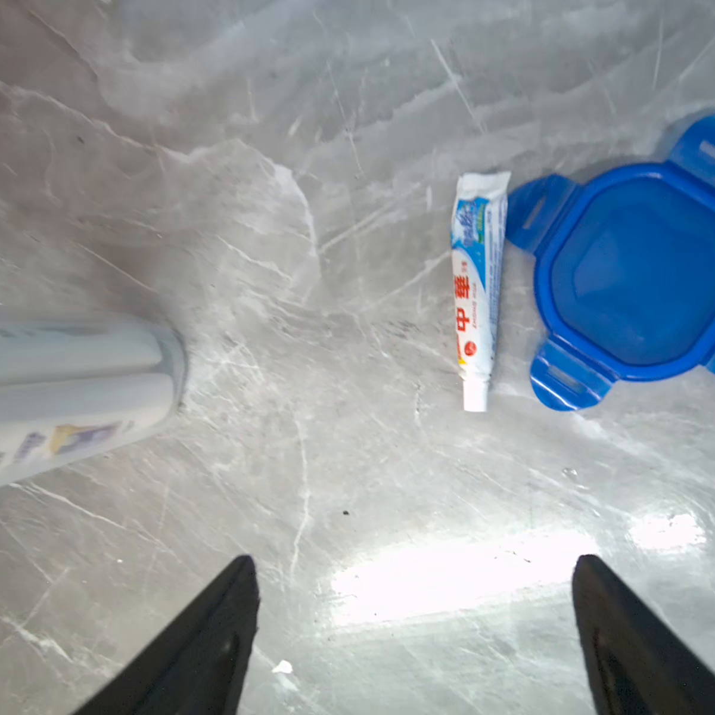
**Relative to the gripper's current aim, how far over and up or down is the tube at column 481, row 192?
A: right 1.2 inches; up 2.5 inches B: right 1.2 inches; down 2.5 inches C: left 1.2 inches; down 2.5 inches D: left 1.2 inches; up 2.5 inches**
A

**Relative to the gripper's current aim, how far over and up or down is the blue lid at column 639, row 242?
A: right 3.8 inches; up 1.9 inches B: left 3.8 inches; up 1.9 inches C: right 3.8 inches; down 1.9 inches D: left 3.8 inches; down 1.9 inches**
A

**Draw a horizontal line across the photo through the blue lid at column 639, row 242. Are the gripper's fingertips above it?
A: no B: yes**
A

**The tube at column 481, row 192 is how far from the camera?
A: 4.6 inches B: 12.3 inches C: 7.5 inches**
C

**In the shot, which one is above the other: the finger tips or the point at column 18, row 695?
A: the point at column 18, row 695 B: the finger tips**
B

